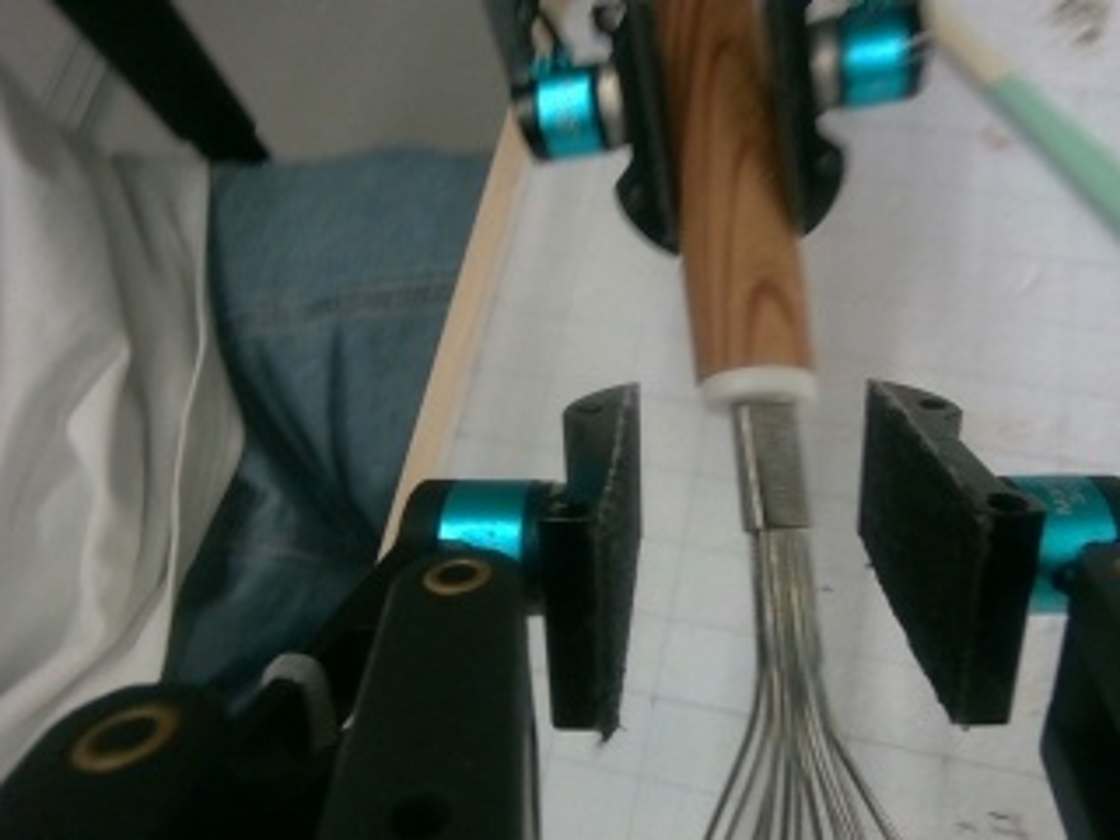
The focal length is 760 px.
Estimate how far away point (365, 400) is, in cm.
31.8
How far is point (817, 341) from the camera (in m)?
0.22
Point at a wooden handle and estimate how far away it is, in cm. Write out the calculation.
Location: (740, 239)
Opposite edges: (682, 191), (779, 180)
Size in pixels = √((779 − 682)² + (191 − 180)²) = 98 px
Actual size ≈ 1.6 cm
Depth = focal length × actual size ÷ size in pixels = 760 × 1.6 ÷ 98 = 12.4 cm
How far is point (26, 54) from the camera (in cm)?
103.5
